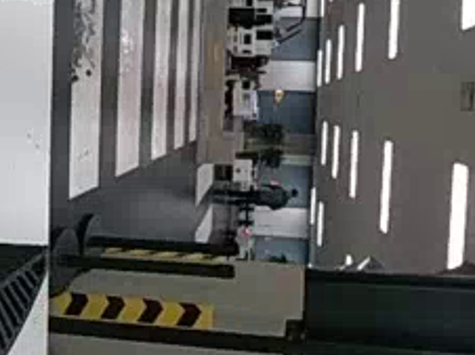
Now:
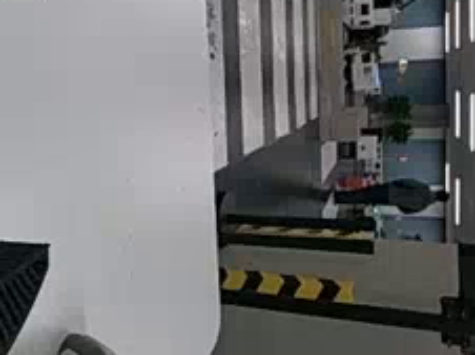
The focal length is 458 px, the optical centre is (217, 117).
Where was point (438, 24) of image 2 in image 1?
[311, 59]
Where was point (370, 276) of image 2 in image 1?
[229, 299]
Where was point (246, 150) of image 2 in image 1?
[120, 170]
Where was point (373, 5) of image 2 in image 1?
[255, 35]
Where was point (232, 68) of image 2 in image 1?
[109, 86]
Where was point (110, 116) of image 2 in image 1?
out of view
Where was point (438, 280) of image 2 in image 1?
[288, 303]
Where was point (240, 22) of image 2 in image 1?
[122, 40]
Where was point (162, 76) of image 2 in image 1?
out of view
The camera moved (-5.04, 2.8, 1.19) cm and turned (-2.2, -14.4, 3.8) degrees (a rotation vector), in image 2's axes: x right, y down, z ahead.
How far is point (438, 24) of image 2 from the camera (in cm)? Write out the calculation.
Match in image 1: (311, 59)
Lens distortion: small
Corrected for the turn = (311, 59) rotated by (2.2, 14.4, -3.8) degrees = (436, 24)
Shift in x = 436 - 438 = -2 px, too small to triangulate
Depth by eye ≈ 1247.7 cm
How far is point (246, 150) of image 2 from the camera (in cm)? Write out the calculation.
Match in image 1: (120, 170)
Lens distortion: small
Corrected for the turn = (120, 170) rotated by (2.2, 14.4, -3.8) degrees = (240, 154)
Shift in x = 240 - 246 = -6 px, too small to triangulate
Depth by eye ≈ 326.9 cm
